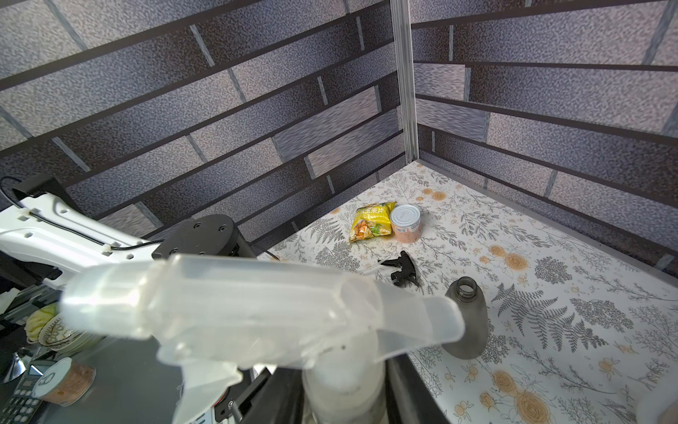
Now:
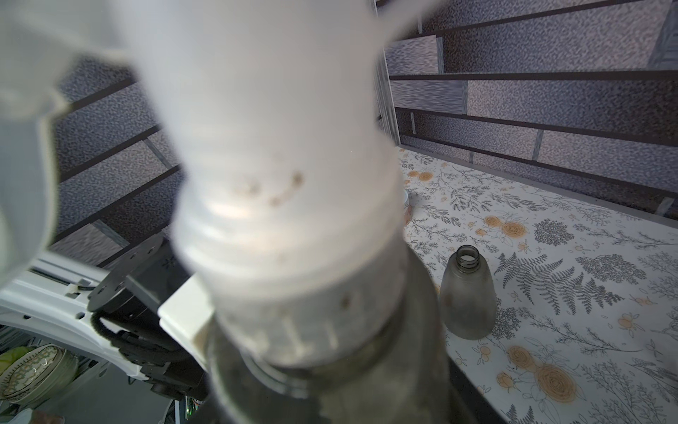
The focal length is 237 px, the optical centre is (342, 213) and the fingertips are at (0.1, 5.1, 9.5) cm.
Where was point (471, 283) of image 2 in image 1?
[467, 311]
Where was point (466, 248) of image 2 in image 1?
[466, 278]
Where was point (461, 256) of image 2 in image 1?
[460, 286]
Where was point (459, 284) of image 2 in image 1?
[457, 309]
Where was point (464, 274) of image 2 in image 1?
[462, 302]
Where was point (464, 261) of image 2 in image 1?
[462, 291]
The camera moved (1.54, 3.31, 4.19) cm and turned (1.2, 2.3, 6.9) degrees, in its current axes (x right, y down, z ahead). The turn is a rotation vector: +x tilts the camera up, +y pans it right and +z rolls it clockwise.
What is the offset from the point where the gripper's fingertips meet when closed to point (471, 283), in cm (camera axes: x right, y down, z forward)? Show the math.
Same point in image 1: (467, 311)
Lens distortion: small, but non-square pixels can throw off triangulation
Depth ≈ 30.4 cm
Right of the camera ≈ 16.6 cm
Down from the camera ≈ 8.3 cm
Offset = (right, down, depth) - fingertips = (16.6, 8.3, 30.4) - (0.1, 5.1, 9.5) = (16.5, 3.2, 20.9) cm
Between the fingers? no
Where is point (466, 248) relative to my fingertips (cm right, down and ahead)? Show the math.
Same point in image 1: (466, 278)
Lens distortion: small, but non-square pixels can throw off triangulation
Depth ≈ 30.7 cm
Right of the camera ≈ 16.1 cm
Down from the camera ≈ 4.1 cm
Offset = (right, down, depth) - fingertips = (16.1, 4.1, 30.7) - (0.1, 5.1, 9.5) = (16.0, -1.0, 21.2) cm
Between the fingers? no
